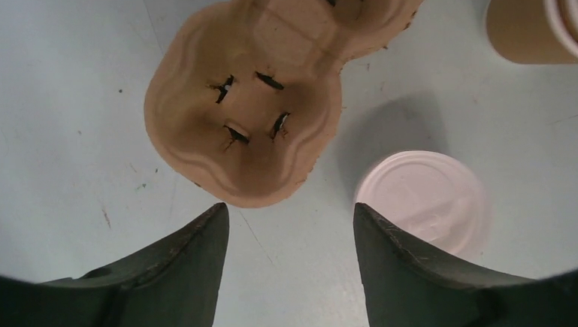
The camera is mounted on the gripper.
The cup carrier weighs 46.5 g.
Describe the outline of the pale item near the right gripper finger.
The pale item has a round outline.

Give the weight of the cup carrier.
The cup carrier weighs 46.5 g.

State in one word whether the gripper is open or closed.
Open

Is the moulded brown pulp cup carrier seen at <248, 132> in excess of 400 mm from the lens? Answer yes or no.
no

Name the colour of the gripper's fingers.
The gripper's fingers are black.

